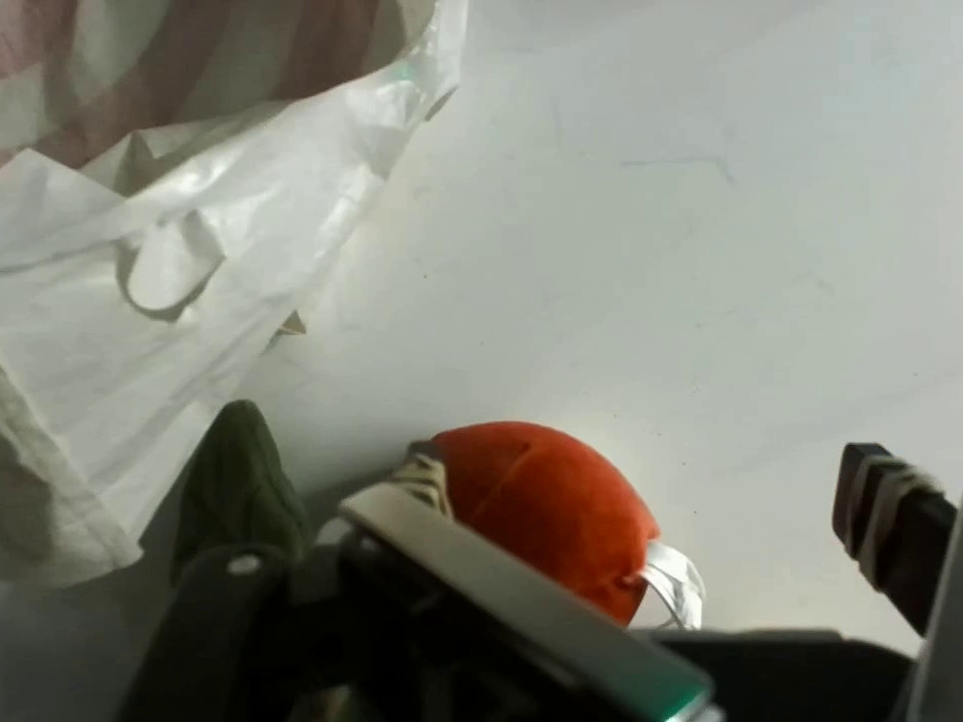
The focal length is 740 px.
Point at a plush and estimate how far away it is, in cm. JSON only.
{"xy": [551, 511], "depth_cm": 19.7}
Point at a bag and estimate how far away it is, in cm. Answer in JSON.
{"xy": [162, 222], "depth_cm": 15.1}
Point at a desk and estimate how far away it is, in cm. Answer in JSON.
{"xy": [682, 300], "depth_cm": 25.5}
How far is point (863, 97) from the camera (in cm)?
25.1
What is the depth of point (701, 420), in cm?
25.8
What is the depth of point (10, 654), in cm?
25.4
